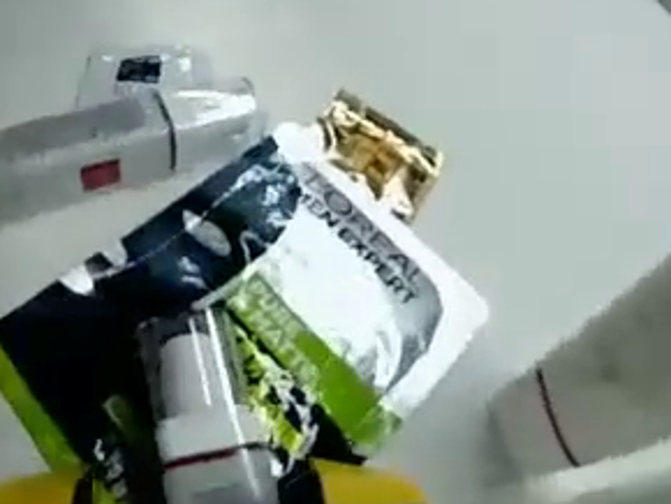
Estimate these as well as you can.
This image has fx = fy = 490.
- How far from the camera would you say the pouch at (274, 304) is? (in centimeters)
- approx. 16.6 centimeters
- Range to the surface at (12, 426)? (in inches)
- approx. 4.7 inches
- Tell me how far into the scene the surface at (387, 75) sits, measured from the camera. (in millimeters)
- approx. 266 millimeters
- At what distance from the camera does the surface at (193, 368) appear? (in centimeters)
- approx. 12.2 centimeters
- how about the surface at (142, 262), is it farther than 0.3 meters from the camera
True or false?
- false
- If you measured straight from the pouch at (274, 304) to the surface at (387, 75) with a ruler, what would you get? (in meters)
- approx. 0.164 meters
